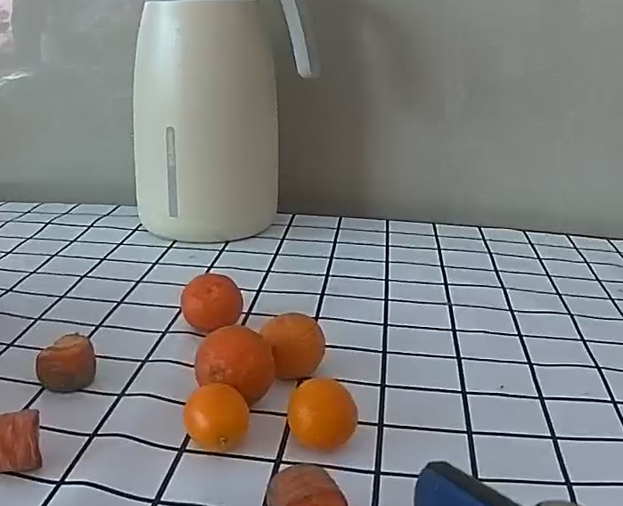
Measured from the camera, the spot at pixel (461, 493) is 11.0 cm away.
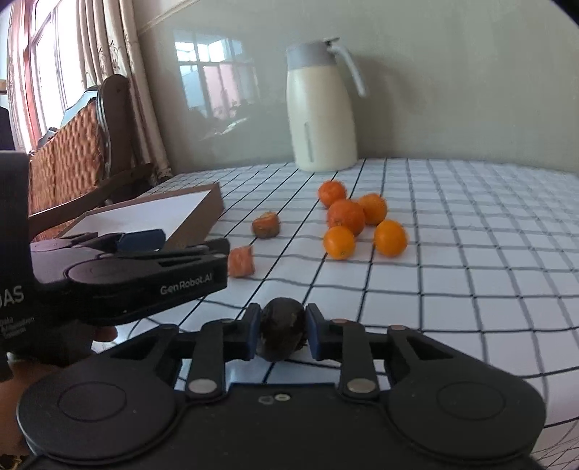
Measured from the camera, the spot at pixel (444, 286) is 19.8 cm away.
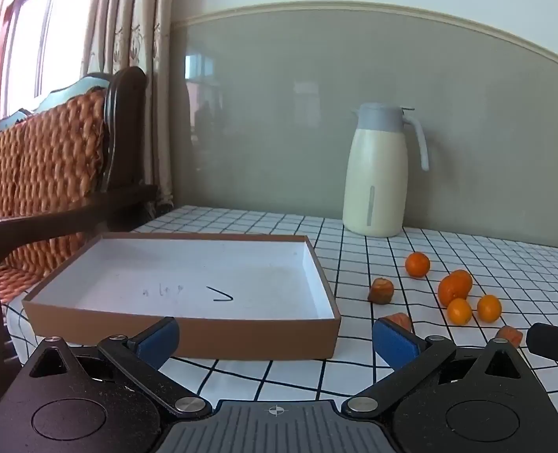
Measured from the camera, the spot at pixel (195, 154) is 77.2 cm away.
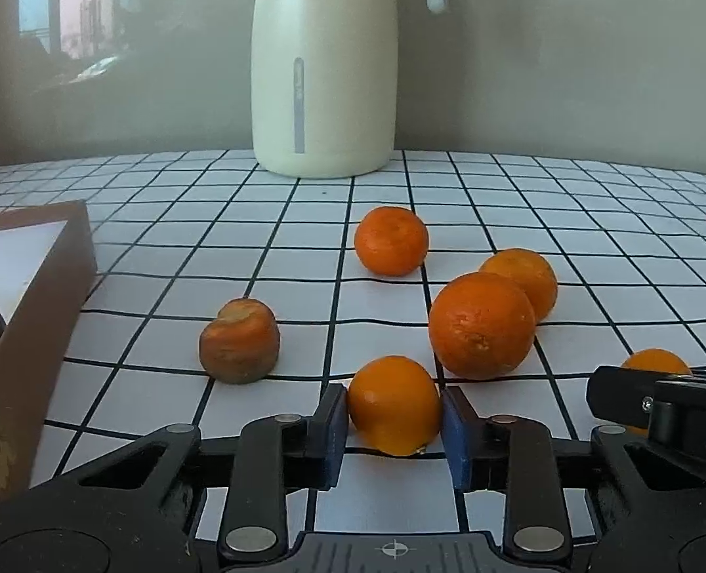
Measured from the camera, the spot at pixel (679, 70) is 45.4 cm away.
